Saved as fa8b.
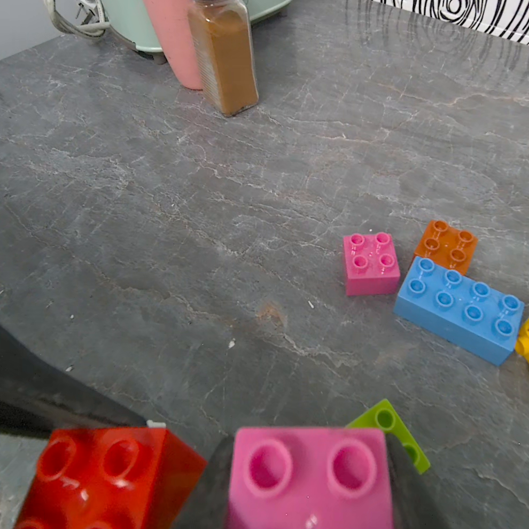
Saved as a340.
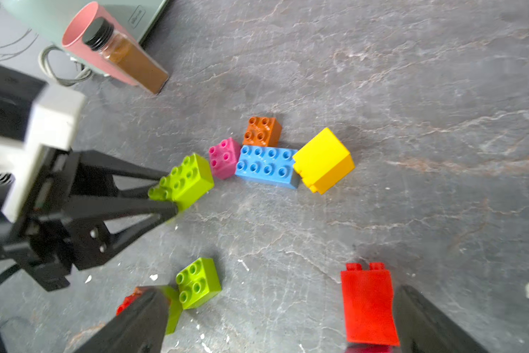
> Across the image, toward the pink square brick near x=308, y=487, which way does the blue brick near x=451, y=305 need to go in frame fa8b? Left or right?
Left
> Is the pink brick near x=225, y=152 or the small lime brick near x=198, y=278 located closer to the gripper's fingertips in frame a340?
The small lime brick
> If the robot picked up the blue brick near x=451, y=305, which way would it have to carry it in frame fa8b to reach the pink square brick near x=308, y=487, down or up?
Down
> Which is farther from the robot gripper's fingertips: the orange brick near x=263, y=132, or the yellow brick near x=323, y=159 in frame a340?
The orange brick
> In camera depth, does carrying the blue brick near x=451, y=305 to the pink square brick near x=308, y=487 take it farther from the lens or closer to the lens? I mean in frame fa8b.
Closer
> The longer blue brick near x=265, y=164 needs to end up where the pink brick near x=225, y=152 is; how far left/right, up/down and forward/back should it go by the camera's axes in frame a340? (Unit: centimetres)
Left by 4.6 centimeters, up by 1.2 centimeters and forward by 2.9 centimeters
